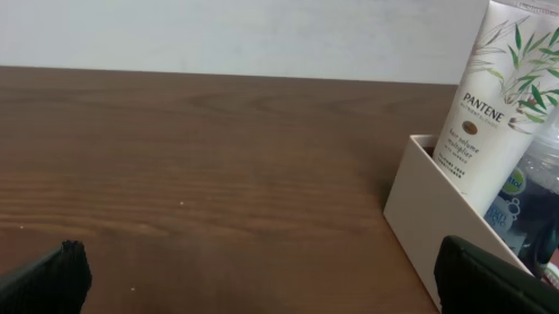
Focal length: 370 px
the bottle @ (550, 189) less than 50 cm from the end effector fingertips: Yes.
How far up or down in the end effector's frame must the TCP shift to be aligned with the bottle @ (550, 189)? Down: 8.1 cm.
